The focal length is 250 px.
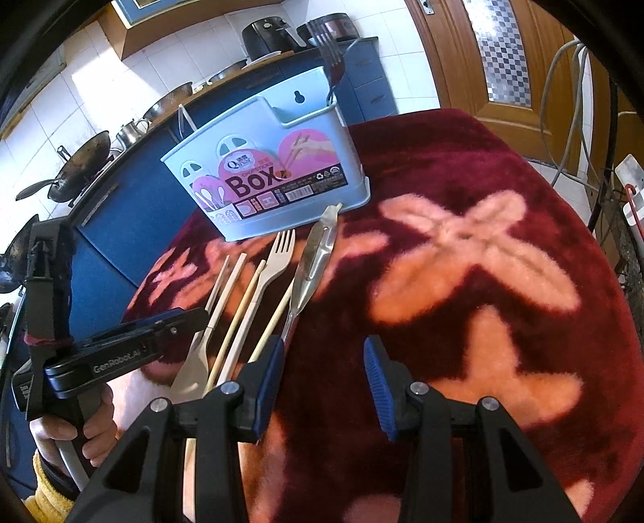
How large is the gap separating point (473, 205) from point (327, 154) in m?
0.136

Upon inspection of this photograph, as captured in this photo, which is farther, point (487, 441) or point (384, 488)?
point (384, 488)

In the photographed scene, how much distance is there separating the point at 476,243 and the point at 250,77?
0.874 m

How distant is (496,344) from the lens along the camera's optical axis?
10.4 centimetres

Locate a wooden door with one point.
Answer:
[503, 52]

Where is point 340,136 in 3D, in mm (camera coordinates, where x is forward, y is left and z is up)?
(190, -16, 125)

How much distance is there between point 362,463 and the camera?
0.096 meters

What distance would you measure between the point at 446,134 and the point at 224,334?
0.371 metres

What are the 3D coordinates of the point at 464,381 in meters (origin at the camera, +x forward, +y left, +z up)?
(0.101, -0.071, -0.051)

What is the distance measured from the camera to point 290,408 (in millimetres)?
130

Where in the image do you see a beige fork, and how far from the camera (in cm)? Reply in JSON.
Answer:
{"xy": [278, 258], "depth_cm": 21.9}

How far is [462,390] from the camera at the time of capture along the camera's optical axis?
9.9cm

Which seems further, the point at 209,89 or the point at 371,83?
the point at 371,83

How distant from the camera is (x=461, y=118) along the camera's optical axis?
0.981 feet

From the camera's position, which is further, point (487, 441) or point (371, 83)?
point (371, 83)

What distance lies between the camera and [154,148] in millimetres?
498

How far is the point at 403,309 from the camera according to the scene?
142 mm

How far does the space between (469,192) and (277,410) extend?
0.237 meters

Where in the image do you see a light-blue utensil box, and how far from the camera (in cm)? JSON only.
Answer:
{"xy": [274, 177], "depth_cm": 21.7}

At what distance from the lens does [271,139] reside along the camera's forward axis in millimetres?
186
